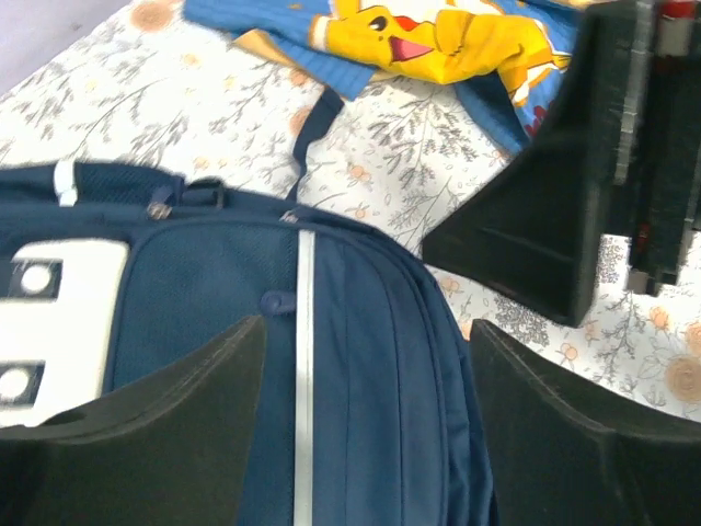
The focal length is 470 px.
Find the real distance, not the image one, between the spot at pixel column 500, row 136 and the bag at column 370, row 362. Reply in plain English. I'd say 0.280 meters.
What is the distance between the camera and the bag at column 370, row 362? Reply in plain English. 0.269 meters.
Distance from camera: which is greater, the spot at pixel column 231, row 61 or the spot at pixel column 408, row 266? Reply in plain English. Probably the spot at pixel column 231, row 61.
